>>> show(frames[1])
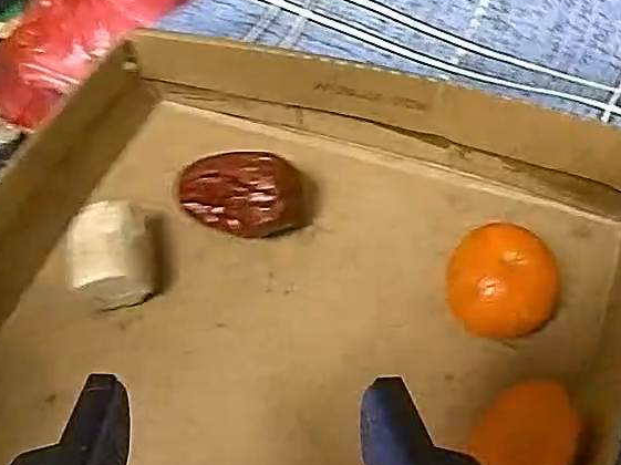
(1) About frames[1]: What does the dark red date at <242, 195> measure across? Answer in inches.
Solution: 1.1 inches.
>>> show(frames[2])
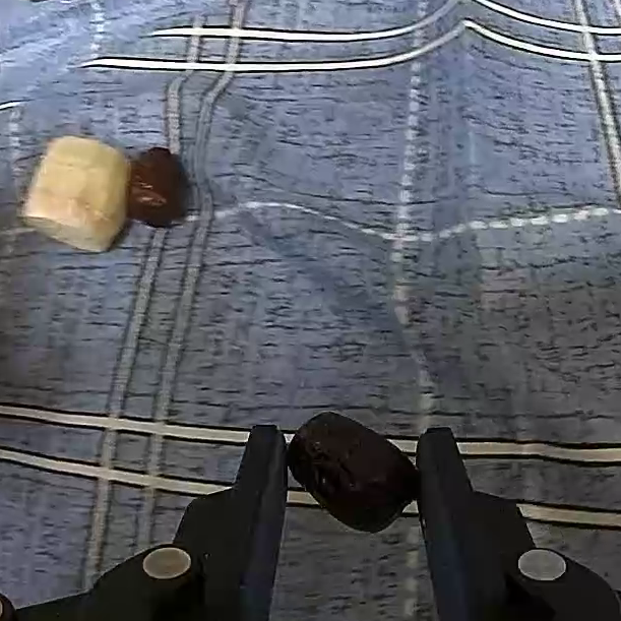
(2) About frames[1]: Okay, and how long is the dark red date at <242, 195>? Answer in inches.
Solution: 1.8 inches.
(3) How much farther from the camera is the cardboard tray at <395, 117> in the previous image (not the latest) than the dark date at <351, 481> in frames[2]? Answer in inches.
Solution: 4.4 inches.
